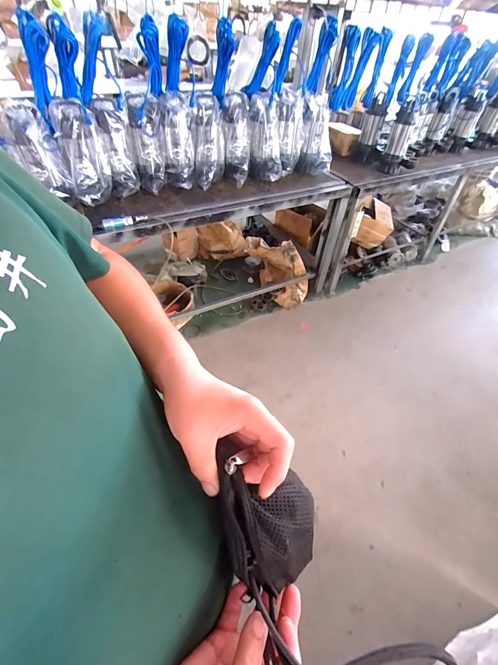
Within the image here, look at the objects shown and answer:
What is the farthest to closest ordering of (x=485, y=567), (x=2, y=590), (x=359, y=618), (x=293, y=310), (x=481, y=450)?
(x=293, y=310) > (x=481, y=450) > (x=485, y=567) > (x=359, y=618) > (x=2, y=590)

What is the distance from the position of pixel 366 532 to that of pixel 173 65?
2.253m

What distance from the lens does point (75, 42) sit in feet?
3.776

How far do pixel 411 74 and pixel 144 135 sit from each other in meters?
1.566

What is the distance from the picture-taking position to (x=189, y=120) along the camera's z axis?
1.484m

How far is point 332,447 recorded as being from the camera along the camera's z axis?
1.662 m

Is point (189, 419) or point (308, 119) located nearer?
point (189, 419)

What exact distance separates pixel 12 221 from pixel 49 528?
217 millimetres

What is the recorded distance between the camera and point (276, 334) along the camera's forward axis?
212.4 cm

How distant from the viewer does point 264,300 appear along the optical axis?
219.1 cm

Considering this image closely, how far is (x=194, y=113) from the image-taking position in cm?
148.3

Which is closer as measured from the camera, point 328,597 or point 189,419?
point 189,419

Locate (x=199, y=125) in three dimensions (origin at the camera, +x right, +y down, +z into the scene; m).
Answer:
(-0.240, -1.004, 1.528)

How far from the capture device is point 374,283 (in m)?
2.426

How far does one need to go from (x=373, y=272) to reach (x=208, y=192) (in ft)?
4.883

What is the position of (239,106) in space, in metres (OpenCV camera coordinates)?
(-0.049, -1.142, 1.588)

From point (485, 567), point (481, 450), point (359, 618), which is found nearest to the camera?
point (359, 618)

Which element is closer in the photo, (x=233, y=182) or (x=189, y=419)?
(x=189, y=419)

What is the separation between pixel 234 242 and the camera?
2.418 metres

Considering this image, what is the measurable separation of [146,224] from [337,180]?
1130mm

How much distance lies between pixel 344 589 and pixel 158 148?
2095 mm

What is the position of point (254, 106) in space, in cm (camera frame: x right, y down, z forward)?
(2.9, -112.3, 156.2)

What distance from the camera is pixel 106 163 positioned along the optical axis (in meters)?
1.394
